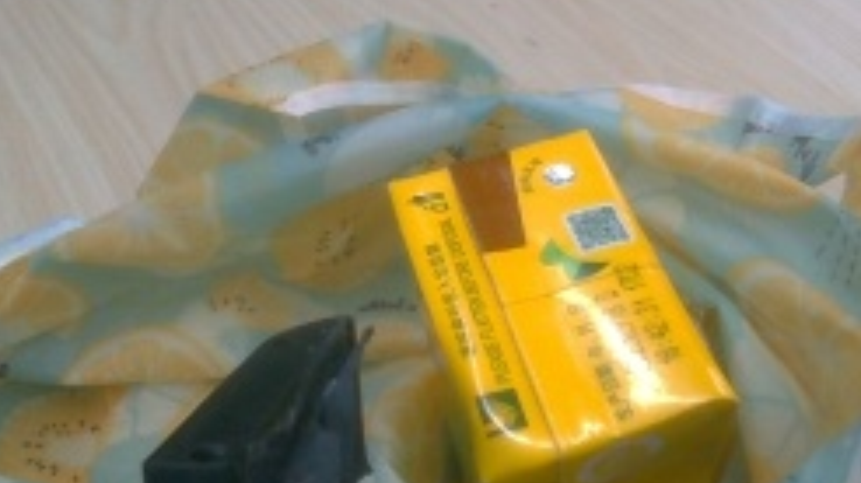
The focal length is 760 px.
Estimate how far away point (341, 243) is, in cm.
21.8
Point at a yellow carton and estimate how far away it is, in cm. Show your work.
Position in the image: (558, 351)
Edge pixels: (453, 384), (693, 322)
Span in pixels = sqrt((693 - 453)**2 + (384 - 322)**2) = 248 px
True span ~ 4.0 cm
Depth = focal length * true span / span in pixels = 760 * 4.0 / 248 = 12.3 cm
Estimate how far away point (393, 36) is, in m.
0.239
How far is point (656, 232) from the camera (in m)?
0.174
